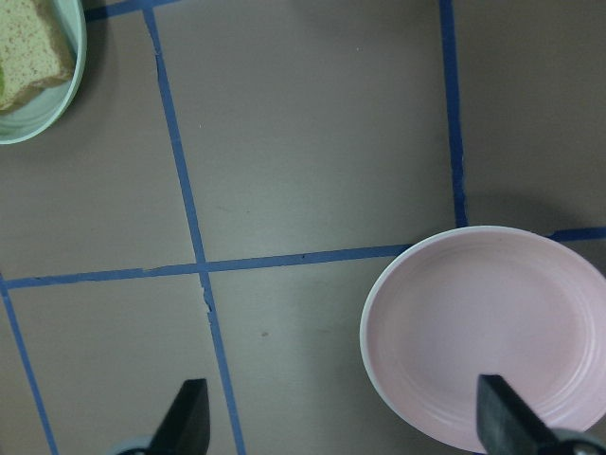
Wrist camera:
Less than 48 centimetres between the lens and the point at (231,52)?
yes

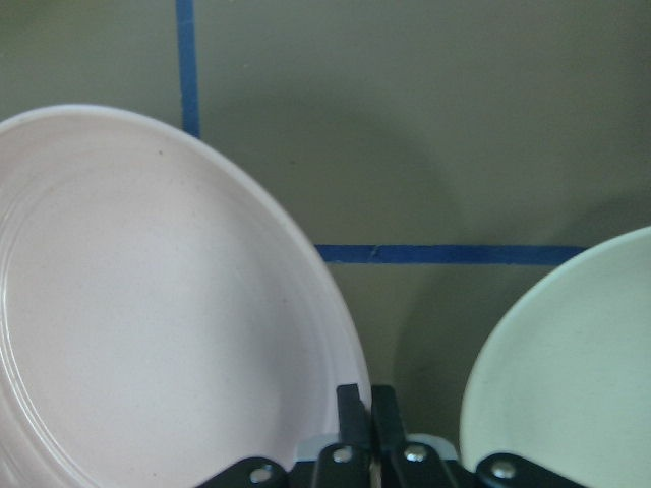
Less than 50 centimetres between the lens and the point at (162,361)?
yes

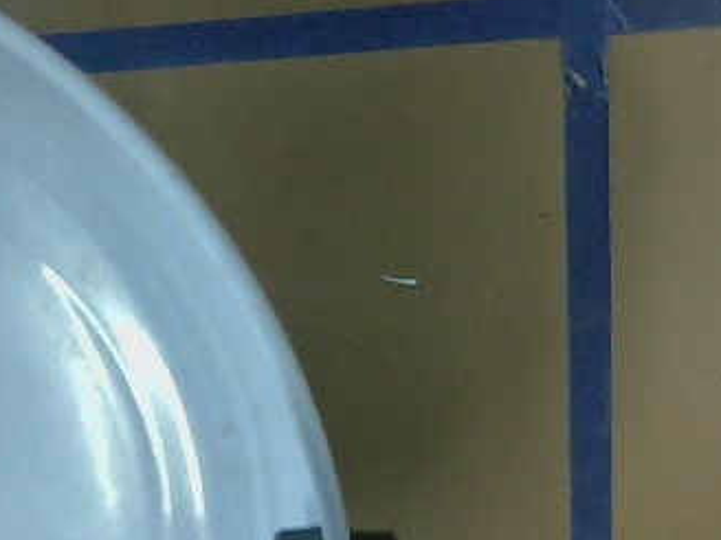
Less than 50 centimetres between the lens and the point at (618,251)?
yes

